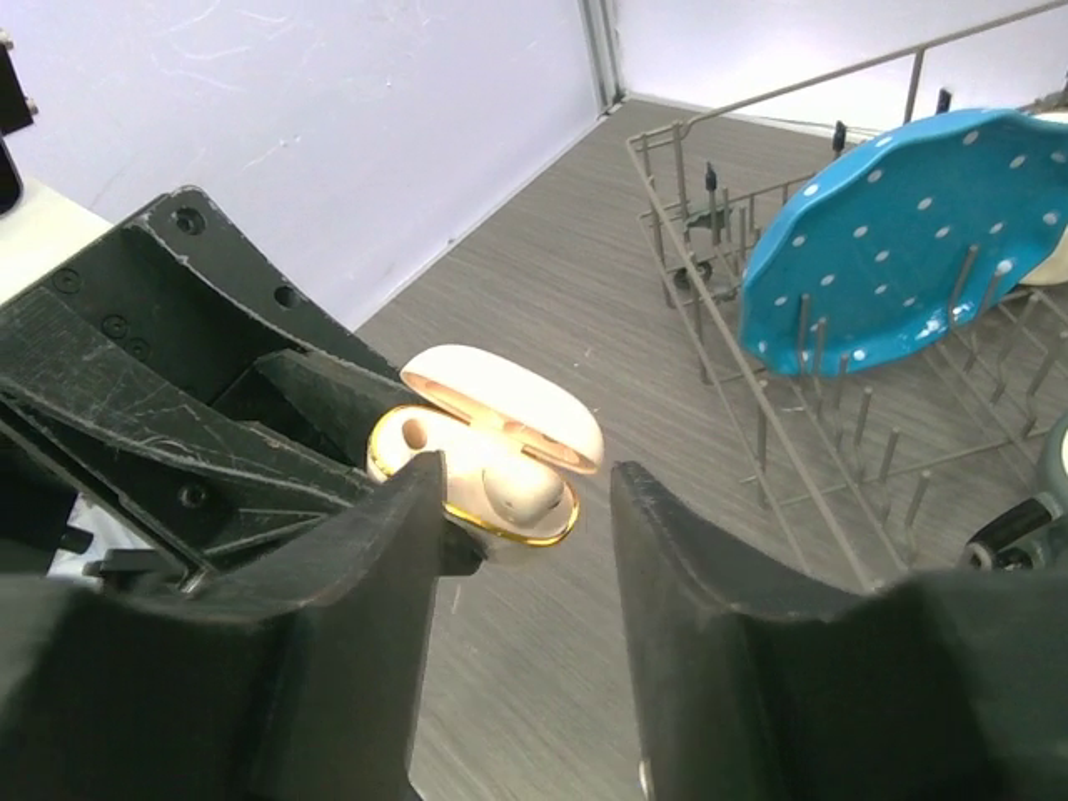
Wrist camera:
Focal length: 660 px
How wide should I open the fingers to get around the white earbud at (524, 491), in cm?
roughly 1.6 cm
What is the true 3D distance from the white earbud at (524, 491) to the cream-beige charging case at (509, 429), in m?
roughly 0.015 m
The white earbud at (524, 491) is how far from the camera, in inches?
roughly 5.8 in
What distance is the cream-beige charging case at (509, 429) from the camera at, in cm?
roughly 15.3 cm
